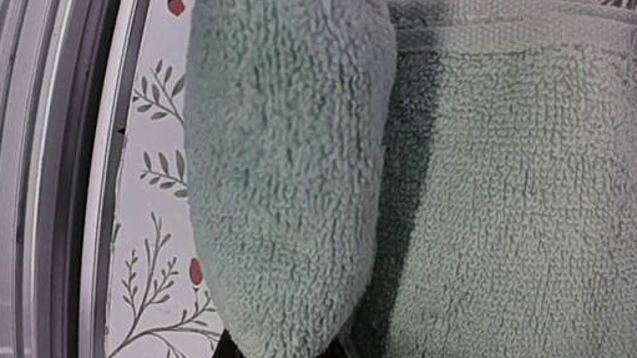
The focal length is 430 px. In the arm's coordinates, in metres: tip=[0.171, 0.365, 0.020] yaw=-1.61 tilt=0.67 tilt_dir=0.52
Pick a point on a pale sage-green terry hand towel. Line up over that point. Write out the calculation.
Pale sage-green terry hand towel: pixel (515, 302)
Going straight down, the gripper lands at: (280, 337)
Gap right in the picture ≈ 0.054 m
Gap up in the picture ≈ 0.011 m
Picture right, in the arm's axes = (cos(yaw), sin(yaw)) = (cos(-1.61), sin(-1.61)) = (-0.039, -0.999)
Picture up, in the arm's axes = (-sin(yaw), cos(yaw)) = (0.999, -0.039)
Move = gap right × picture right + gap up × picture up = 0.054 × (-0.039, -0.999) + 0.011 × (0.999, -0.039) = (0.009, -0.054) m
Goal = tip + move = (0.171, 0.365) + (0.009, -0.054) = (0.180, 0.311) m
Distance to move = √(0.009² + (-0.054)²) = 0.055 m
Lined up already (within 0.02 m)? 0.055 ≥ 0.02, so no
